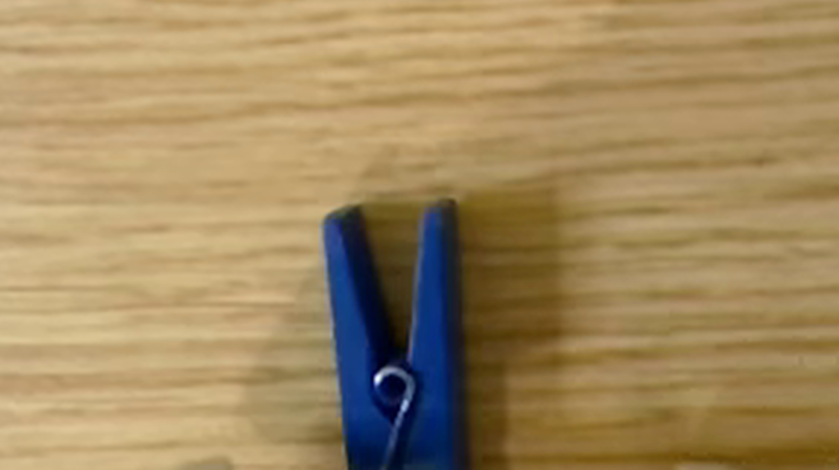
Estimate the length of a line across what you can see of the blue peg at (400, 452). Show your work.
Real size ≈ 1.3 cm
Edges: (344, 456), (470, 448)
Apparent size = sqrt((470 - 344)^2 + (456 - 448)^2) = 126 px
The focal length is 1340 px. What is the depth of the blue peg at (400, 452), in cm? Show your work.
Depth = focal length * real size / apparent size = 1340 * 1.3 / 126 = 13.8 cm
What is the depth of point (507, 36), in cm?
13.4
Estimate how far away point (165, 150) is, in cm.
14.4
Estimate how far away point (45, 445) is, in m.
0.15
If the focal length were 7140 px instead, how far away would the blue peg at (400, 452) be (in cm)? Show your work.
Depth = focal length * real size / apparent size = 7140 * 1.3 / 126 = 73.7 cm
